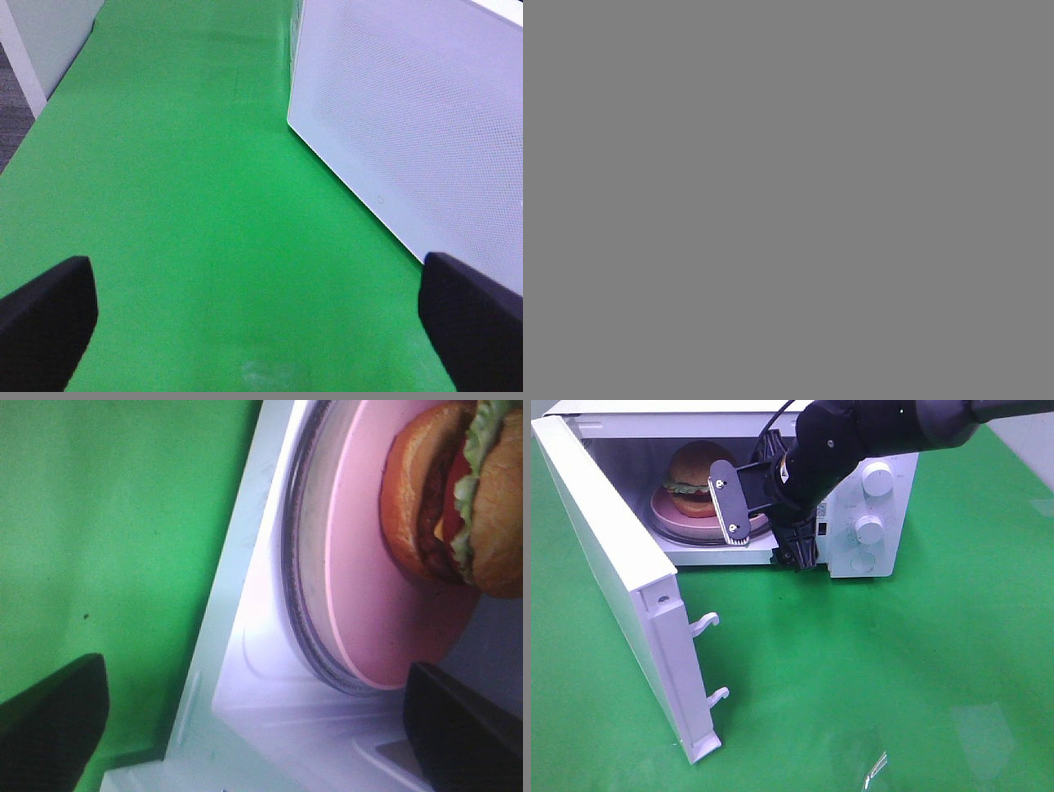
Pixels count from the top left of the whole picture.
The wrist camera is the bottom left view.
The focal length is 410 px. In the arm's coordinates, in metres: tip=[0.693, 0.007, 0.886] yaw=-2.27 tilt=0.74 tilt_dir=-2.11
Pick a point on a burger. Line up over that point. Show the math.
Burger: pixel (458, 498)
Where the gripper would land: (101, 599)
Error right in the image ≈ 0.134 m
Error up in the image ≈ 0.050 m
Image right, in the arm's axes = (cos(yaw), sin(yaw)) = (cos(-2.27), sin(-2.27)) = (-0.644, -0.765)
Image up, in the arm's axes = (-sin(yaw), cos(yaw)) = (0.765, -0.644)
Move = error right × image right + error up × image up = 0.134 × (-0.644, -0.765) + 0.050 × (0.765, -0.644) = (-0.048, -0.135) m
Goal = tip + move = (0.693, 0.007) + (-0.048, -0.135) = (0.645, -0.128) m
Distance to move = √((-0.048)² + (-0.135)²) = 0.143 m
Lined up before moving (within 0.02 m)? 0.143 ≥ 0.02, so no
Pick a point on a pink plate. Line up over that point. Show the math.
Pink plate: pixel (369, 580)
Where the gripper would land: (101, 599)
Error right in the image ≈ 0.140 m
Error up in the image ≈ -0.001 m
Image right, in the arm's axes = (cos(yaw), sin(yaw)) = (cos(-2.27), sin(-2.27)) = (-0.644, -0.765)
Image up, in the arm's axes = (-sin(yaw), cos(yaw)) = (0.765, -0.644)
Move = error right × image right + error up × image up = 0.140 × (-0.644, -0.765) + (-0.001) × (0.765, -0.644) = (-0.091, -0.106) m
Goal = tip + move = (0.693, 0.007) + (-0.091, -0.106) = (0.602, -0.099) m
Distance to move = √((-0.091)² + (-0.106)²) = 0.140 m
Lined up before moving (within 0.02 m)? 0.140 ≥ 0.02, so no
